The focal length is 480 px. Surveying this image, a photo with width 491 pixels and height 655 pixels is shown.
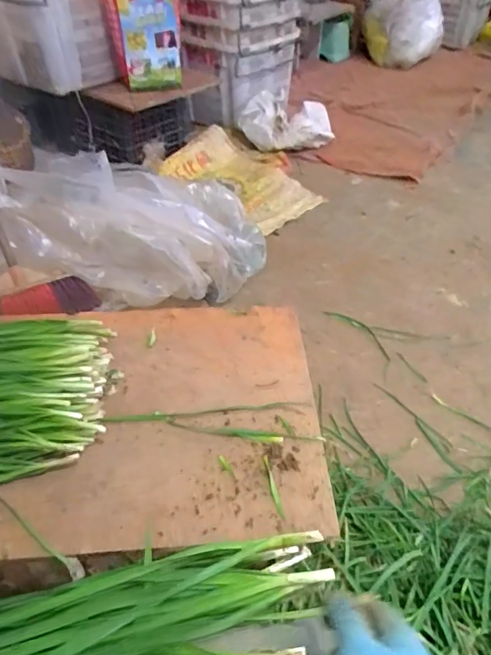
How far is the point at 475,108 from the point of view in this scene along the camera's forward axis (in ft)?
7.897

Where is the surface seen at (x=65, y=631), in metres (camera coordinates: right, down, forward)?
(-0.124, 0.210, 0.319)

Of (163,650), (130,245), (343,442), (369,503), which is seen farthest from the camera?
(130,245)

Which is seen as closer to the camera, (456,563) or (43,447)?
(43,447)

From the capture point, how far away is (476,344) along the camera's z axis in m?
1.243

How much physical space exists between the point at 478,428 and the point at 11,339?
91.6cm

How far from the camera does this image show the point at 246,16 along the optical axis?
184.5 centimetres

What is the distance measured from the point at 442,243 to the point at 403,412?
77.1 cm

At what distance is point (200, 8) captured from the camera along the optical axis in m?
1.883

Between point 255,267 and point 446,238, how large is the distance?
0.682 metres

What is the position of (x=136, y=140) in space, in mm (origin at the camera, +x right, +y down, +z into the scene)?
(-381, -650, 1804)

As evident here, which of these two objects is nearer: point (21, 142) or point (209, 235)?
point (209, 235)

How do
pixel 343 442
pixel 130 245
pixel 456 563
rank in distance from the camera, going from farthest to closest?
pixel 130 245 → pixel 343 442 → pixel 456 563

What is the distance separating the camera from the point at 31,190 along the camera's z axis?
1.252 m

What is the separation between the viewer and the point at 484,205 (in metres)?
1.767

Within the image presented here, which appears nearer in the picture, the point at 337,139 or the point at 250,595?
the point at 250,595

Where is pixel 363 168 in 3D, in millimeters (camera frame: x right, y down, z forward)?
(480, -628, 1972)

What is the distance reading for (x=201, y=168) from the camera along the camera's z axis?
1.839m

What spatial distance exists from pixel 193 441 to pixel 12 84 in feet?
5.120

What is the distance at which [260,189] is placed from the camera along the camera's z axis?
1787mm

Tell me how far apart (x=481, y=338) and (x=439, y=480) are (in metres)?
0.499

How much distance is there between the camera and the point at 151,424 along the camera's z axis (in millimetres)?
606

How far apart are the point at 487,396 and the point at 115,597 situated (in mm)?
1017
